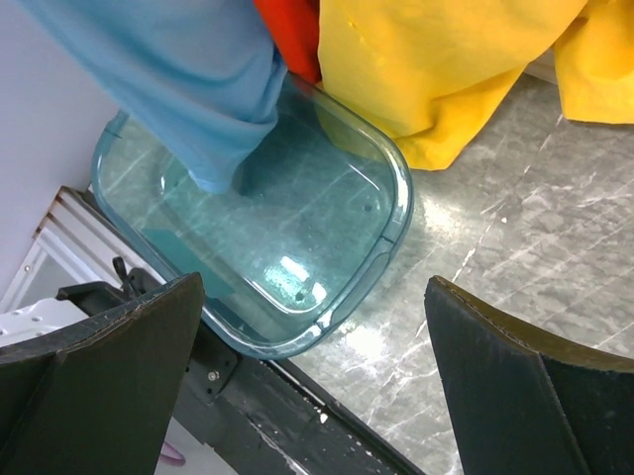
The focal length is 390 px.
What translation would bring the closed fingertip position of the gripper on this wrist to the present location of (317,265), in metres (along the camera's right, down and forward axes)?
(-0.003, 0.016, 0.296)

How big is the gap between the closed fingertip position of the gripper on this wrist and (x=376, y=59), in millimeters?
179

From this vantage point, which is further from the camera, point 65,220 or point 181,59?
point 65,220

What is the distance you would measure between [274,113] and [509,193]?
0.842 feet

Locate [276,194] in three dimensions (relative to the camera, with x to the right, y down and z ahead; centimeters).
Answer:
(-5.8, -4.9, 47.5)

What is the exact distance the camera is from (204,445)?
455 millimetres

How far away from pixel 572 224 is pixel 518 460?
0.36m

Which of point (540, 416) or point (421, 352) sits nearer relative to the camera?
point (540, 416)

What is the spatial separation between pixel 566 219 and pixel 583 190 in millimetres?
32

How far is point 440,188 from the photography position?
1.359 ft

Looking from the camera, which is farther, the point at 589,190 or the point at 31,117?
the point at 31,117

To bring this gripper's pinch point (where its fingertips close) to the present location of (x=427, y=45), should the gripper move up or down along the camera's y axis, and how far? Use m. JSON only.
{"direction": "up", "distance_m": 0.147}

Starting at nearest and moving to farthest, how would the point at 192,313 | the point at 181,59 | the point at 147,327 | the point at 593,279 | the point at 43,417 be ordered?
the point at 43,417
the point at 147,327
the point at 192,313
the point at 181,59
the point at 593,279

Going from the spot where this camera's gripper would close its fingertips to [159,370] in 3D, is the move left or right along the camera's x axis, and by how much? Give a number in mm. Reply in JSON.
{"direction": "left", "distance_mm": 42}

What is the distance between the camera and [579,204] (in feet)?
1.22

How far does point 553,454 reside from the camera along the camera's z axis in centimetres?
6.7

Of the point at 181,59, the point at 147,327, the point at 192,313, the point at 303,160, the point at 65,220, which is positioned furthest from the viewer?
the point at 65,220

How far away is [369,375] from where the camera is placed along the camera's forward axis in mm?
411

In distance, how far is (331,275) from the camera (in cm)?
43.9

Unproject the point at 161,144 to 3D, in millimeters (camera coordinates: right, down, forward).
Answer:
(-228, -126, 543)

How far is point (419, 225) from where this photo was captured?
41.6 cm

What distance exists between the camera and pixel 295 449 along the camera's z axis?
42.2 centimetres

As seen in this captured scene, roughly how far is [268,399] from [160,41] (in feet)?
1.21

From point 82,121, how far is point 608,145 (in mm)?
655

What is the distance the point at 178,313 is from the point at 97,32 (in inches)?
8.74

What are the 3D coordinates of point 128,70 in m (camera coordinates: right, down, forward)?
(-0.139, -0.117, 0.274)

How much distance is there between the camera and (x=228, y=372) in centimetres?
45.4
